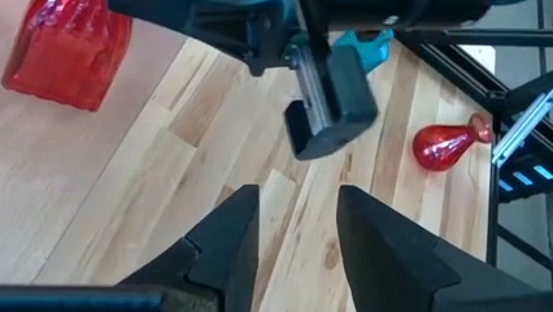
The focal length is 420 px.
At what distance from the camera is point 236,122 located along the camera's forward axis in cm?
49.2

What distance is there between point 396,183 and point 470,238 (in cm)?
15.0

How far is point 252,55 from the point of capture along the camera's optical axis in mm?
203

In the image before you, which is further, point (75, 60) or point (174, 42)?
point (174, 42)

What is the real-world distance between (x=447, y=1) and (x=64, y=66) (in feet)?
0.665

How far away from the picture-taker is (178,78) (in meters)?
0.471

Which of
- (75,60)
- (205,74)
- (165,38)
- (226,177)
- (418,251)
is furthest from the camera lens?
(205,74)

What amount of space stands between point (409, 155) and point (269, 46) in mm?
486

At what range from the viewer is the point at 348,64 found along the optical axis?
0.171m

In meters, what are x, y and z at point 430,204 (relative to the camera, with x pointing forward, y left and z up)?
(0.613, -0.220, -0.069)

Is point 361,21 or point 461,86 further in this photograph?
point 461,86

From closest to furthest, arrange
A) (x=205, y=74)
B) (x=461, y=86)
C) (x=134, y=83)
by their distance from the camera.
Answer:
(x=134, y=83), (x=205, y=74), (x=461, y=86)

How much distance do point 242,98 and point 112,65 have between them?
0.302 m

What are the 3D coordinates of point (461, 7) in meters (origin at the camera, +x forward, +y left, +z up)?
(0.228, -0.101, 0.082)

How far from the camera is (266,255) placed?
455mm

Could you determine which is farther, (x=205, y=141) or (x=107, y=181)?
(x=205, y=141)

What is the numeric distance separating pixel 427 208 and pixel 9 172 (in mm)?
528

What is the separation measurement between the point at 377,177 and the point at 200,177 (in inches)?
9.97

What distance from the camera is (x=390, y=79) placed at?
2.188 ft

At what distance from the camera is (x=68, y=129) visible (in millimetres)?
252

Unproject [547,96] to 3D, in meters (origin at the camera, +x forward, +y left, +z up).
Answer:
(0.705, -0.453, 0.099)

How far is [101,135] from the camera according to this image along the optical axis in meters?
0.261

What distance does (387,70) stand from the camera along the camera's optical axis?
26.43 inches
